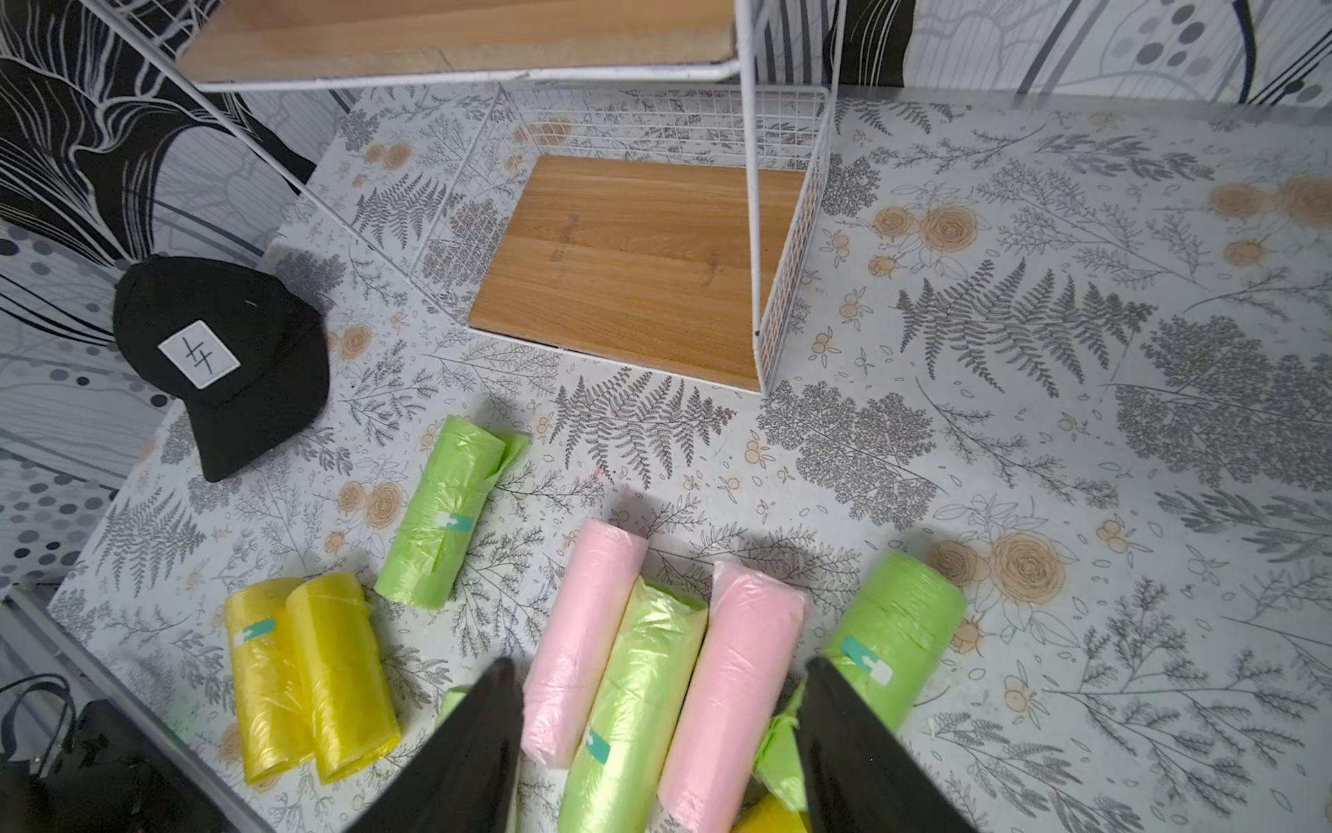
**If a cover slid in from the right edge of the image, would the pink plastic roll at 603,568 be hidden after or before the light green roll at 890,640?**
After.

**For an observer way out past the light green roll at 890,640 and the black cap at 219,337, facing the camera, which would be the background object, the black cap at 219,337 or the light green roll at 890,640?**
The light green roll.

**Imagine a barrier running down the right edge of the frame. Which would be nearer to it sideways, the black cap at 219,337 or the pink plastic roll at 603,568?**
The pink plastic roll.

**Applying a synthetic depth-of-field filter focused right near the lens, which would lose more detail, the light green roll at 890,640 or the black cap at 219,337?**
The black cap.

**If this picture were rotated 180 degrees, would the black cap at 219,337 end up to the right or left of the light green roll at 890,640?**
Right.

